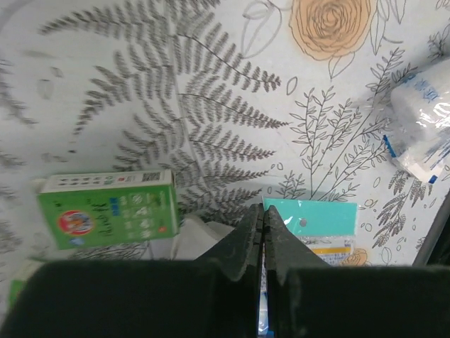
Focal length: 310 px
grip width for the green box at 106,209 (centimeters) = 3.7
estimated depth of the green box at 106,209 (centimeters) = 14.5
